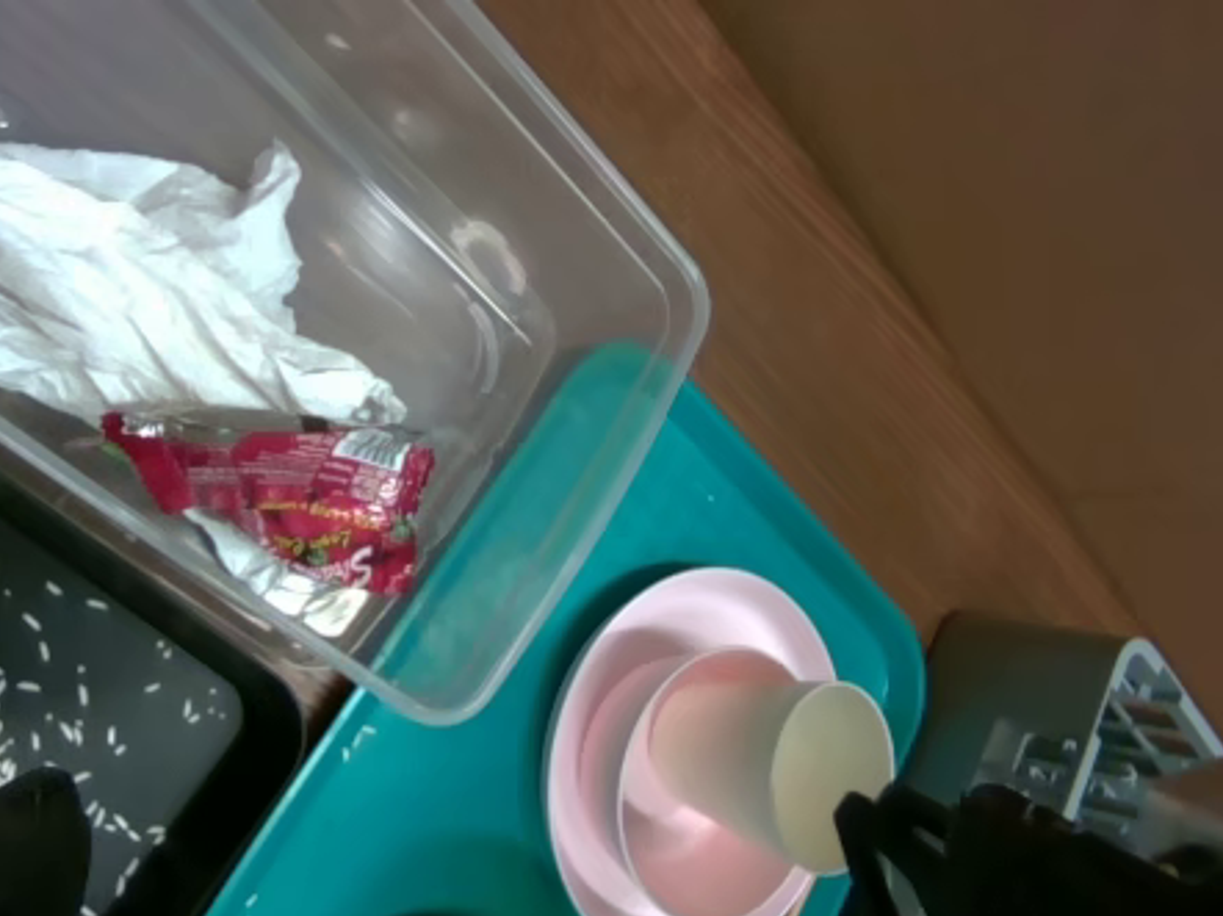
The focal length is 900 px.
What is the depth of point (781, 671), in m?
0.385
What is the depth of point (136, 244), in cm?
27.7
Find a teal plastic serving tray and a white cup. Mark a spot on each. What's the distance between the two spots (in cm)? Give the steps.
Teal plastic serving tray: at (397, 862), depth ≈ 36.2 cm
White cup: at (767, 748), depth ≈ 34.1 cm
Gap across the image ≈ 15.3 cm
Depth gap = 36.2 - 34.1 = 2.1 cm
Distance = √(gap across the image² + depth gap²) = √(15.3² + 2.1²) = 15.4 cm
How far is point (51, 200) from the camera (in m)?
0.267
